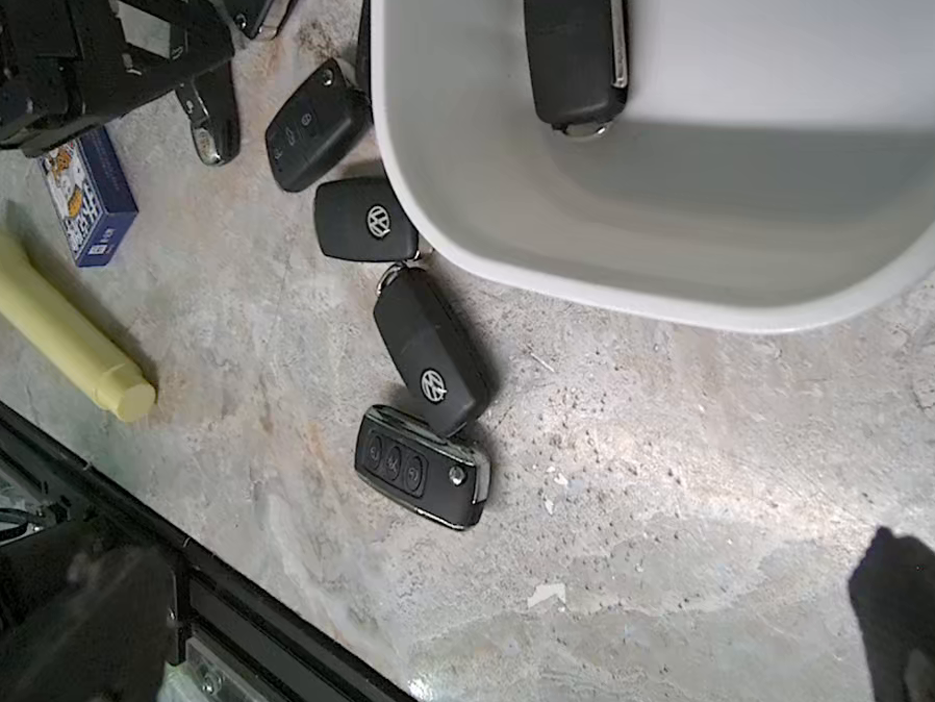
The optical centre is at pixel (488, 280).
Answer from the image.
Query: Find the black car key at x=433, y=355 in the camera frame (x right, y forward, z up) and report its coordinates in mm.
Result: (-30, 281, -30)
